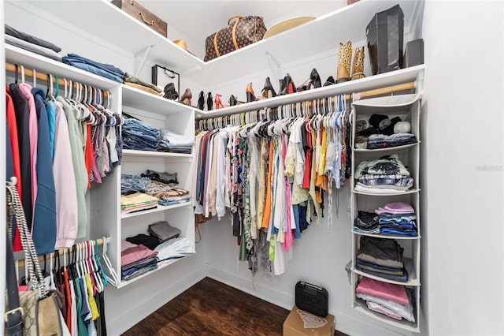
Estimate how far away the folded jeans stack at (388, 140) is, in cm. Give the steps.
Opposite edges: (366, 142), (417, 140)
Physical span across the view ~ 28.4 cm
Span in the image = sqrt((417 - 366)**2 + (142 - 140)**2) = 51 px
Focal length ~ 190 px
Depth = focal length * physical span / span in the image = 190 * 28.4 / 51 = 105.8 cm
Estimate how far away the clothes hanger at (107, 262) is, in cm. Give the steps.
Opposite edges: (104, 236), (114, 287)
Physical span across the view ~ 32.0 cm
Span in the image = sqrt((114 - 104)**2 + (287 - 236)**2) = 52 px
Depth = focal length * physical span / span in the image = 190 * 32.0 / 52 = 116.9 cm
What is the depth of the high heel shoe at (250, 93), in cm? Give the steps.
Opposite edges: (249, 82), (251, 101)
Physical span across the view ~ 16.5 cm
Span in the image = sqrt((251 - 249)**2 + (101 - 82)**2) = 19 px
Depth = focal length * physical span / span in the image = 190 * 16.5 / 19 = 165.0 cm
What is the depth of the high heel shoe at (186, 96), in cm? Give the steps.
Opposite edges: (188, 88), (188, 105)
Physical span across the view ~ 15.8 cm
Span in the image = 105 - 88 = 17 px
Depth = focal length * physical span / span in the image = 190 * 15.8 / 17 = 176.6 cm
